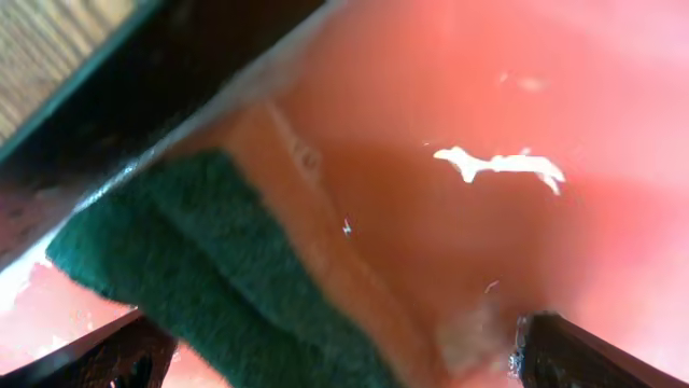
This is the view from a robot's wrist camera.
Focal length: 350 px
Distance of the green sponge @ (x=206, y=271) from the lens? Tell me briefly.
Depth: 7.4 centimeters.

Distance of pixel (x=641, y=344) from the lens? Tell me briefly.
Depth: 8.6 centimeters.

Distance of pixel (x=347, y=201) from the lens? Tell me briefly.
Depth: 7.8 centimeters.

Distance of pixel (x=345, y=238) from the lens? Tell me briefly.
Depth: 8.1 centimeters.

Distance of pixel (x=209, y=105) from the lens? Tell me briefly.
Depth: 7.8 centimeters.

